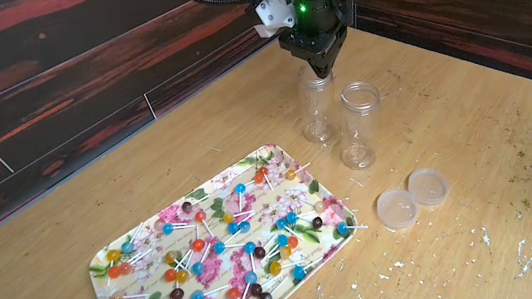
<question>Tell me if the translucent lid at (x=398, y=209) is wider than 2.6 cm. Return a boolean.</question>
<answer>true</answer>
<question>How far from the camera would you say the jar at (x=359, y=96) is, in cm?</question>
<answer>The camera is 46.1 cm from the jar at (x=359, y=96).</answer>
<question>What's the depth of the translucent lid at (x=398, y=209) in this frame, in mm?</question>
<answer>Somewhere near 450 mm.</answer>
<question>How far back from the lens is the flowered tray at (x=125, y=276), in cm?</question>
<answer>40.9 cm from the camera.</answer>
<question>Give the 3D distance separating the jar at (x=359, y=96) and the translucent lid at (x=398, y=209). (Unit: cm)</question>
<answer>It's about 15.6 cm.</answer>
